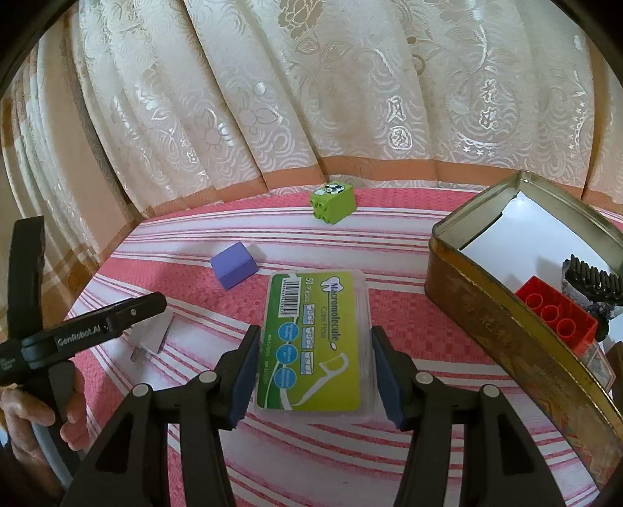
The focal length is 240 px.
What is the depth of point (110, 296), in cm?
28.0
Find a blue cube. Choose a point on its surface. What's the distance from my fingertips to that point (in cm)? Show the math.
Where the fingertips would meet: at (315, 334), depth ~ 12.9 cm
Blue cube: at (234, 265), depth ~ 21.7 cm
Ahead = object depth - fingertip depth = 21.7 - 12.9 = 8.8 cm
Right of the fingertips ~ -7.6 cm
Down from the fingertips ~ -4.0 cm
Straight-line distance = sqrt(ahead**2 + right**2 + down**2) = sqrt(8.8**2 + (-7.6)**2 + (-4.0)**2) = 12.3 cm
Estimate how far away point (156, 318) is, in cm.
19.9
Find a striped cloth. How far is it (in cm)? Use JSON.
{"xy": [293, 465], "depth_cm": 10.2}
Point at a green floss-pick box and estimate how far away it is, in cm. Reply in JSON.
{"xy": [316, 370], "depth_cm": 9.5}
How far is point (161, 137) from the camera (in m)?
0.308
